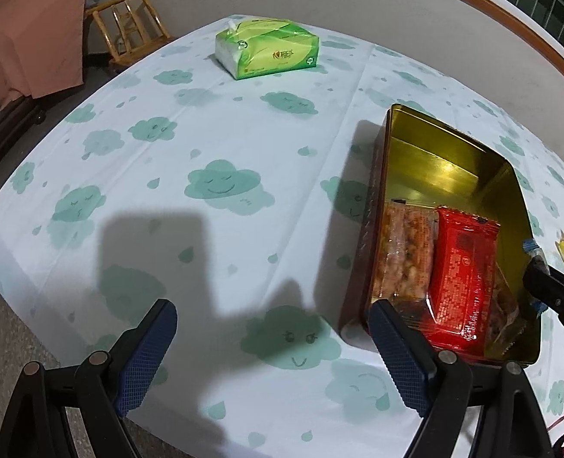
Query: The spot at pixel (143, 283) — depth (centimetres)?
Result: around 18.0 cm
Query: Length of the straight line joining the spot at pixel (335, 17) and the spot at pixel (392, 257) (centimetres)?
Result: around 123.1 cm
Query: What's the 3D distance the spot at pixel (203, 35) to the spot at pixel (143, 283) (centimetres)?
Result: around 51.4 cm
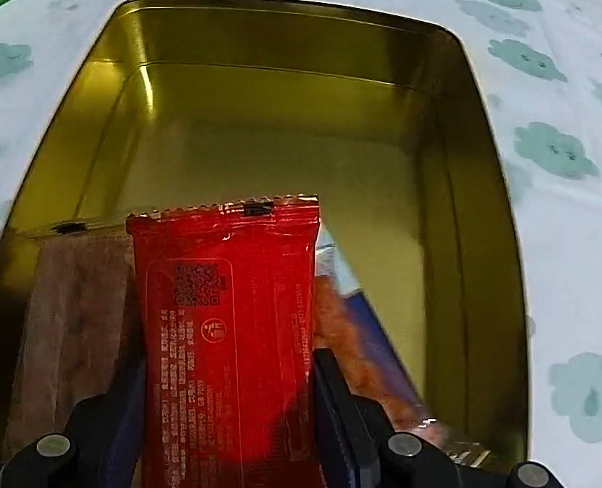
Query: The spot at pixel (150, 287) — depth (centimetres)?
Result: around 11.3 cm
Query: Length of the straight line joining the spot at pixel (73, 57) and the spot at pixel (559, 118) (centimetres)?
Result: around 32.2 cm
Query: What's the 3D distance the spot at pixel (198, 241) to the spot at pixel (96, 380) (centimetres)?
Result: around 5.1 cm
